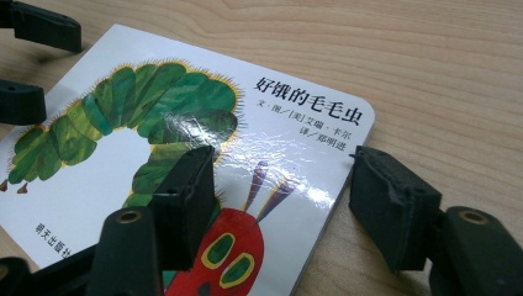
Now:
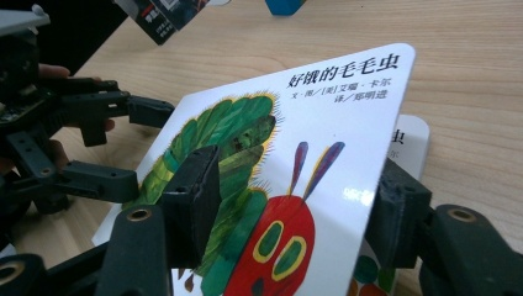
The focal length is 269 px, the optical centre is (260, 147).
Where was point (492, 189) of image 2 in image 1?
[412, 126]
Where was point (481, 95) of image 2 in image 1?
[410, 44]
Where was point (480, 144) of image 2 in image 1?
[406, 87]
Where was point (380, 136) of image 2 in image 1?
moved
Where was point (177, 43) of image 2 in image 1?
out of view
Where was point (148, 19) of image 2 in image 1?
out of view
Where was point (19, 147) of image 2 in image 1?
out of view
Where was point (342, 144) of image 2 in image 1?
moved
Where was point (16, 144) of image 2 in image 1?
out of view
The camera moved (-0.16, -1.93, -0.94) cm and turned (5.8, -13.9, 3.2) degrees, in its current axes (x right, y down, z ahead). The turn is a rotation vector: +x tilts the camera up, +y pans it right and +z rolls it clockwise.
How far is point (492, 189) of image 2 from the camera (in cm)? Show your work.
Same point in image 1: (412, 126)
Lens distortion: small
Corrected for the turn = (412, 126) rotated by (-5.8, 13.9, -3.2) degrees = (512, 140)
Disparity in y = 140 - 189 = -49 px
Pixels from centre = 140 - 147 = -7 px
Depth = (focal length * move down - pixels from centre * move ahead) / disparity = (269 * (-1.93) - (-7) * (-0.94)) / (-49) = (-519.17 - 6.58) / (-49) = -525.75 / (-49) = 10.7 cm
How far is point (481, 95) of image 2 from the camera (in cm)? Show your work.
Same point in image 1: (410, 44)
Lens distortion: small
Corrected for the turn = (410, 44) rotated by (-5.8, 13.9, -3.2) degrees = (496, 47)
Disparity in y = 47 - 95 = -48 px
Pixels from centre = 47 - 147 = -100 px
Depth = (focal length * move down - pixels from centre * move ahead) / disparity = (269 * (-1.93) - (-100) * (-0.94)) / (-48) = (-519.17 - 94) / (-48) = -613.17 / (-48) = 12.8 cm
